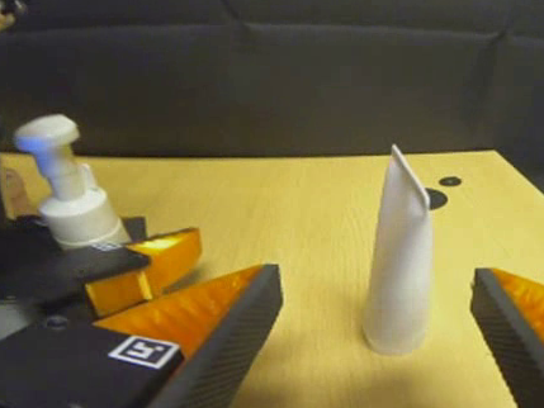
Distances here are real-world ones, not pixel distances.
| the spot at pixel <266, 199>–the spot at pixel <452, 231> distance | 8.2 in. |
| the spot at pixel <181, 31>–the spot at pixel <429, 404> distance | 18.9 in. |
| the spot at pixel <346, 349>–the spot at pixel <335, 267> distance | 3.9 in. |
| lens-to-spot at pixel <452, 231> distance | 14.8 in. |
